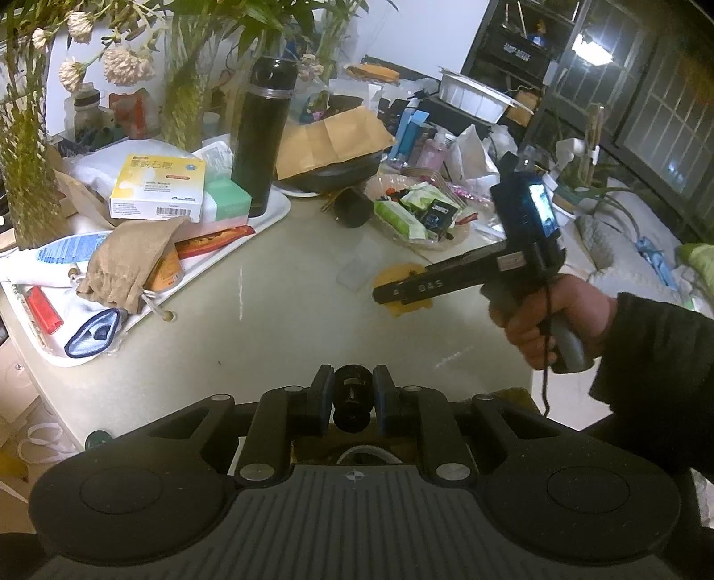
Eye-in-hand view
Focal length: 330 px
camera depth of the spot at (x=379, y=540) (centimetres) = 4.3
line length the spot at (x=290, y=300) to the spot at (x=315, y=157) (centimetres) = 24.8
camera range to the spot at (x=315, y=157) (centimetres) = 49.4
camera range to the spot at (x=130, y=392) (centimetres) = 24.8
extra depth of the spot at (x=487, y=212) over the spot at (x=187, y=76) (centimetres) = 39.2
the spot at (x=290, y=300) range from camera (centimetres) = 39.3
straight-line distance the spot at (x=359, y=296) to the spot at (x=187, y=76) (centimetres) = 40.5
